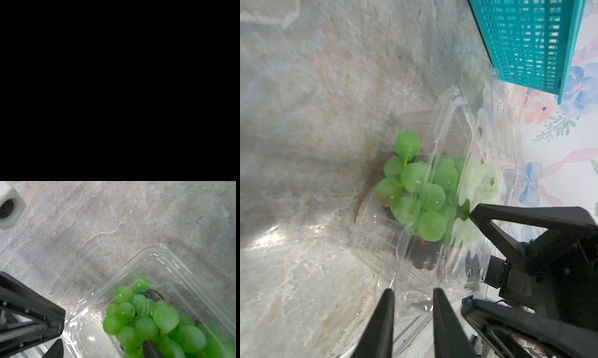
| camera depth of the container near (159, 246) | 16.9 cm |
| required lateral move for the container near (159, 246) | right |
